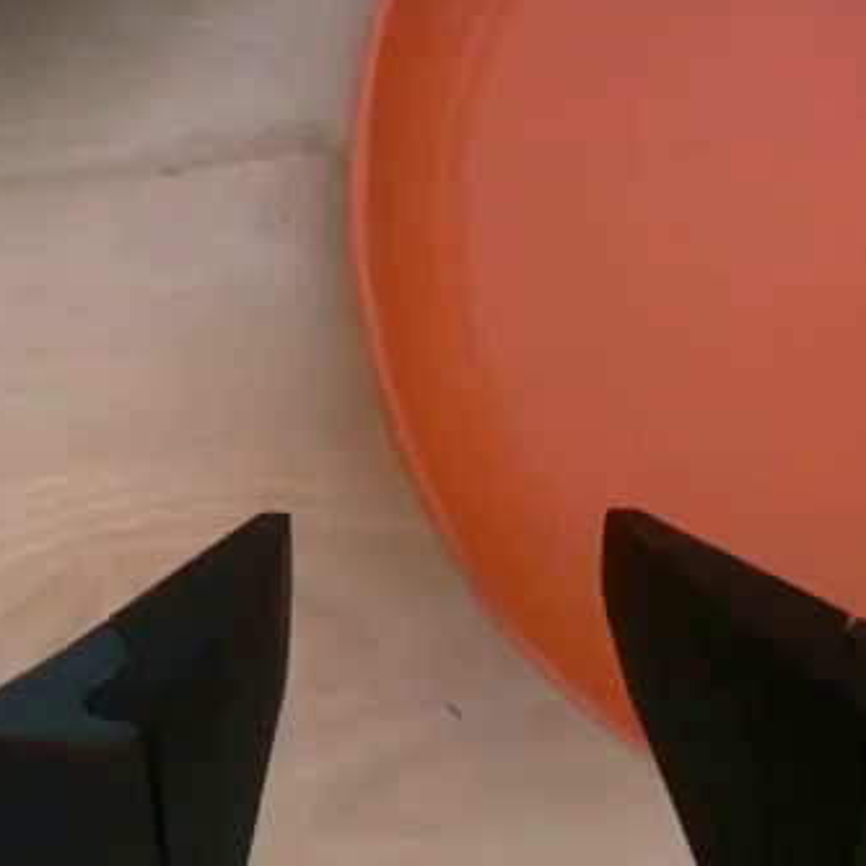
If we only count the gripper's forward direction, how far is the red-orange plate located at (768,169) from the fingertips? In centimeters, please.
Approx. 6.3 centimetres.
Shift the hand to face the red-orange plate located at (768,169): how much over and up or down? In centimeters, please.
Move the gripper 6.4 centimetres right and 4.4 centimetres up.
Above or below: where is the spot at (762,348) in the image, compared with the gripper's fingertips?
In the image, the spot at (762,348) is above the gripper's fingertips.
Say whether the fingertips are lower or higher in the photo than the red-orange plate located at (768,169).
The fingertips are lower in the photo.
